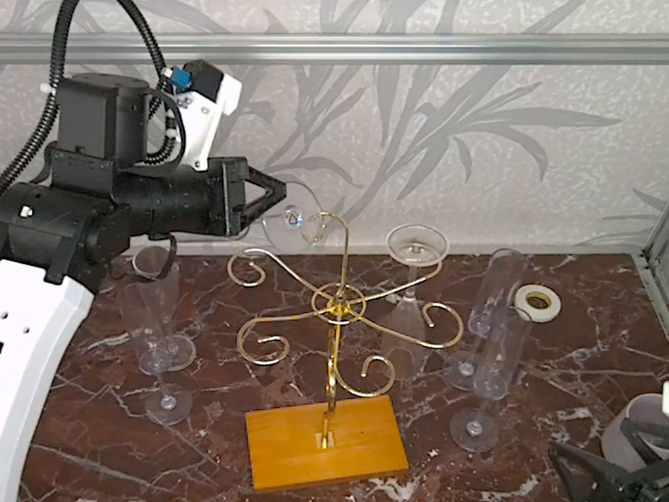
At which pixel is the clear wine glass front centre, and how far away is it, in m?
(492, 323), 1.001 m
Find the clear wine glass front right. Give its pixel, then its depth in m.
(473, 428), 1.001 m
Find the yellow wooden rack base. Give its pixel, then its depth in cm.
(305, 443), 98.2 cm
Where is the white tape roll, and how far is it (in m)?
(547, 315), 1.152 m
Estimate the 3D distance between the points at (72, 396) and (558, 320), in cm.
78.3
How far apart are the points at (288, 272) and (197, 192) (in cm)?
19.9
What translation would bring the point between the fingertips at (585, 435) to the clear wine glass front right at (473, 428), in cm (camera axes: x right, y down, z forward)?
-1.1, 5.3, 35.5
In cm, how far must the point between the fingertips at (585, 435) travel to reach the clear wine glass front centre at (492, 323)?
36.9
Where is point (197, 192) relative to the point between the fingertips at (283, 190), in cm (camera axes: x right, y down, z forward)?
-7.1, 1.7, -8.5
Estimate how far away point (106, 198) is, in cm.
52.1
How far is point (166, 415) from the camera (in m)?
1.029
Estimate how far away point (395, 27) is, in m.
0.969
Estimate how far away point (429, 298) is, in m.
1.169
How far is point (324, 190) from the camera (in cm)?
119.0
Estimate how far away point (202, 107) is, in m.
0.604
